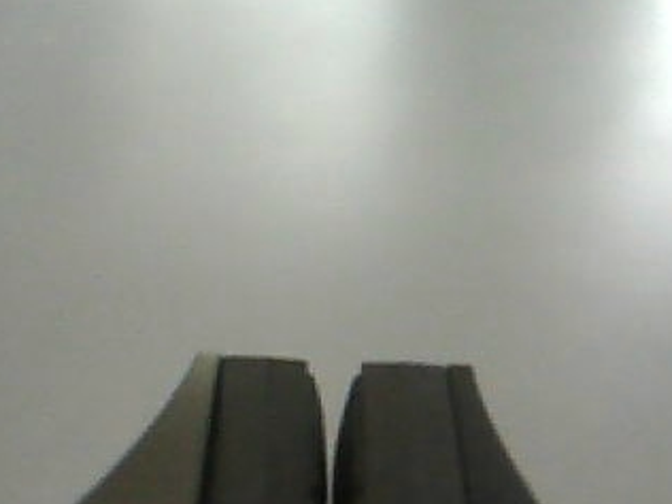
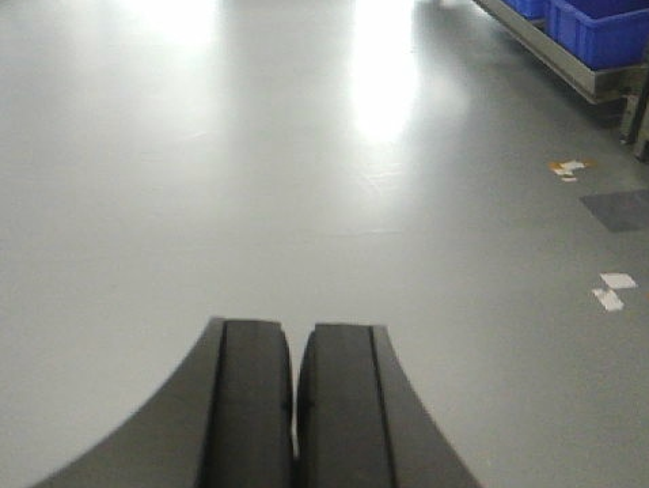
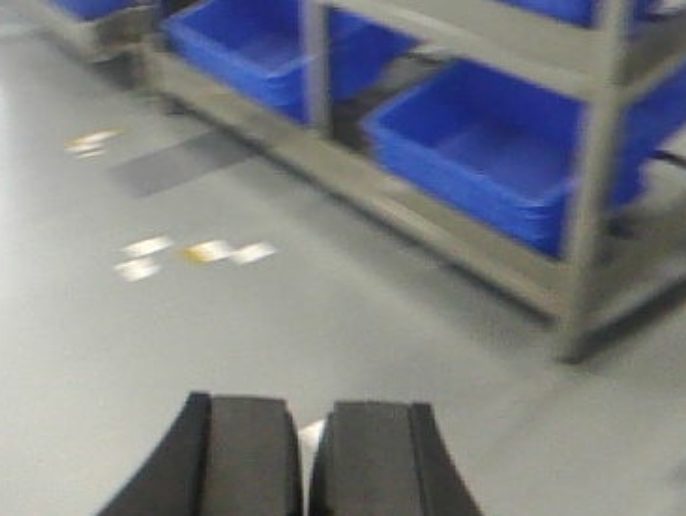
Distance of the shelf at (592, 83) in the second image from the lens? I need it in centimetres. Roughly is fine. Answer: 208 cm
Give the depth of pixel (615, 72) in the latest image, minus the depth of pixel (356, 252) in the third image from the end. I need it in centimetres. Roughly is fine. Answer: -38 cm
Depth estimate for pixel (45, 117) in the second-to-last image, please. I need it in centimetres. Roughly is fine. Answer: 226 cm
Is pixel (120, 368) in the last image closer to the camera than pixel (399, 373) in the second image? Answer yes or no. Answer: no
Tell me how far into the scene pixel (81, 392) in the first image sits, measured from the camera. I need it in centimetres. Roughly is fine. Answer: 146 cm
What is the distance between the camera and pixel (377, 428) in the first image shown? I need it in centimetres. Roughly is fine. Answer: 11 cm
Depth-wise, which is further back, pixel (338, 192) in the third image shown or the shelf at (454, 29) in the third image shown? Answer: pixel (338, 192) in the third image shown
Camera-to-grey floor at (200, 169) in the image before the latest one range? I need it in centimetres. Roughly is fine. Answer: 200 cm
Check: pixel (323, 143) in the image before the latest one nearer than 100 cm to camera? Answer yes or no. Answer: no
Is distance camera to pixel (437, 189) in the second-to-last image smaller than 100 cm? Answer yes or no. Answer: no
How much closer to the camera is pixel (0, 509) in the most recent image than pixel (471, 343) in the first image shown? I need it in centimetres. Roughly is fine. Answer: 22 cm
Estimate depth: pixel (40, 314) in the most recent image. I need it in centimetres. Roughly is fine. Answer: 169 cm
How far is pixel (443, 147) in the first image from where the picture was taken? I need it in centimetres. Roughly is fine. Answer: 195 cm
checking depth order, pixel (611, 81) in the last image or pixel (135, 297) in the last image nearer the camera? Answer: pixel (611, 81) in the last image
